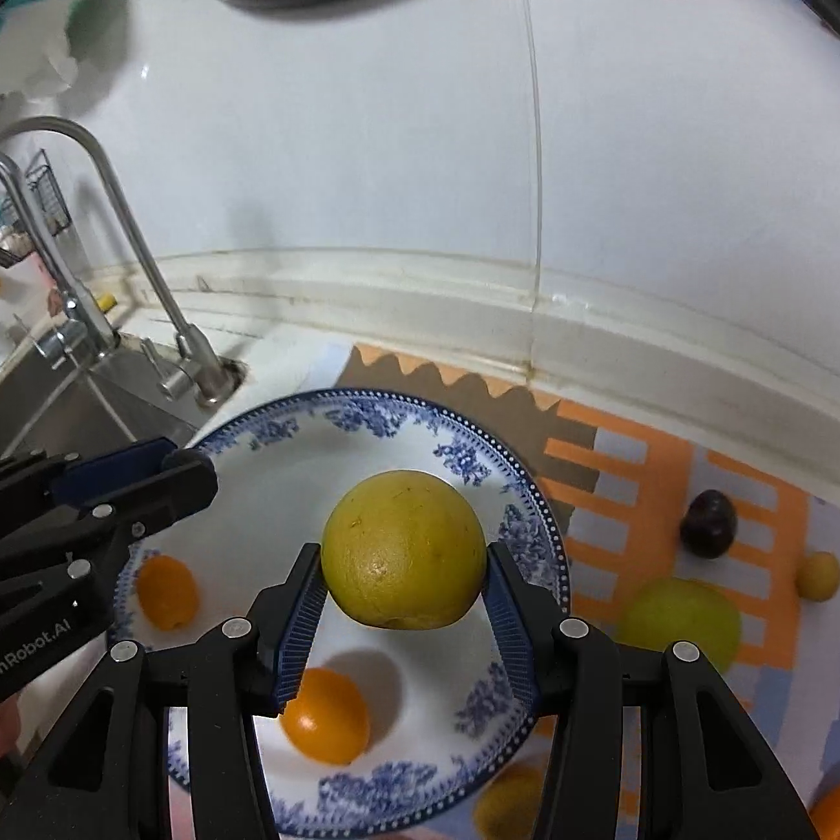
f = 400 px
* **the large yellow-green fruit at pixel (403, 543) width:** 0.046 metres
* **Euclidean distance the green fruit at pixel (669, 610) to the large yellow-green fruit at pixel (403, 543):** 0.087 metres
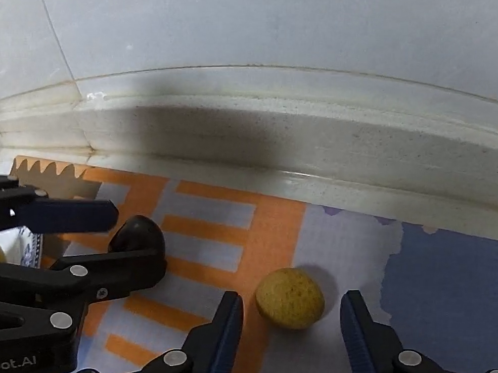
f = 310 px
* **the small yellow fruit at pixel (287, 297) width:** 0.027 metres
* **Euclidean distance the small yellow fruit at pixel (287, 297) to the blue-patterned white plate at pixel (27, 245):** 0.175 metres
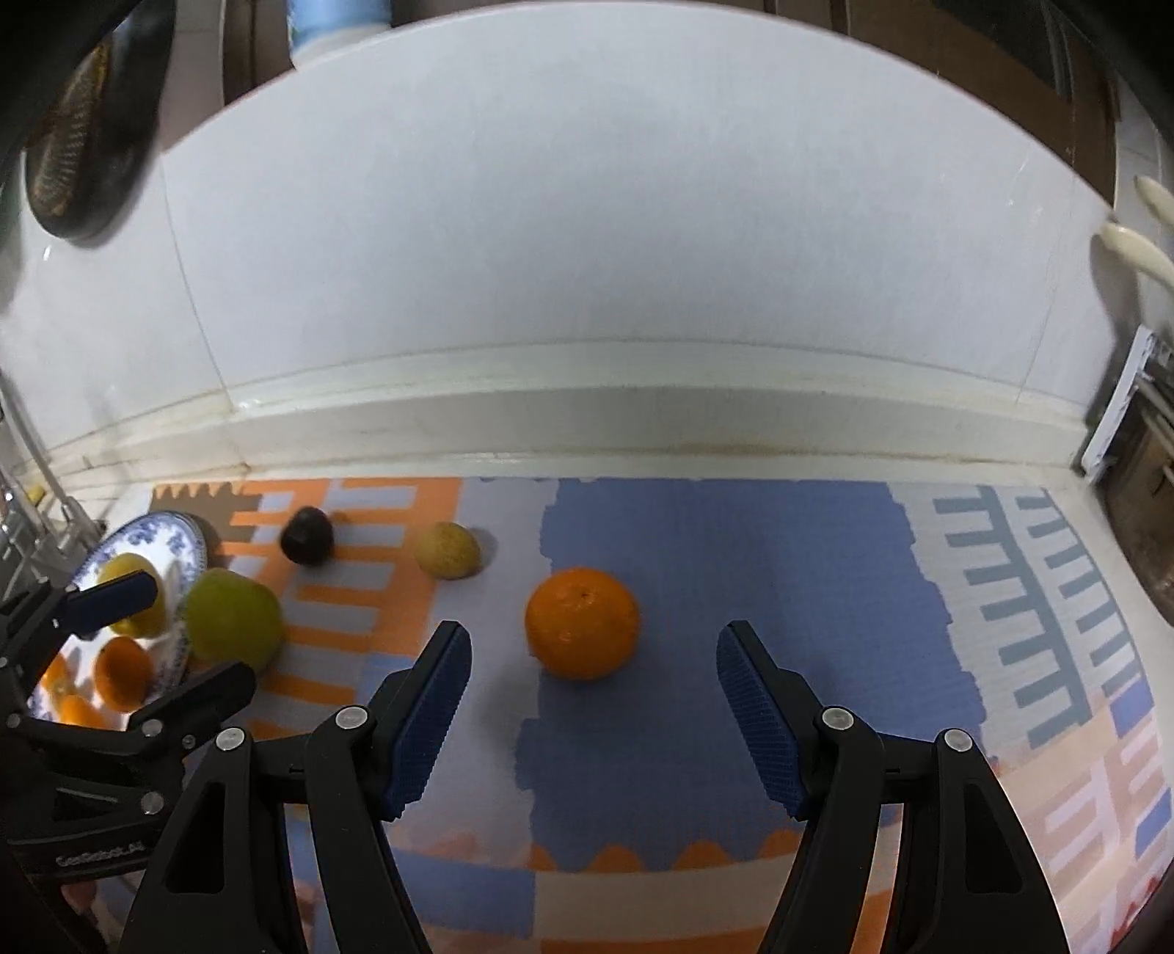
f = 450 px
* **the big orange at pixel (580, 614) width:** 0.039 metres
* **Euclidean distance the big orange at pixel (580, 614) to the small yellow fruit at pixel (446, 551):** 0.071 metres
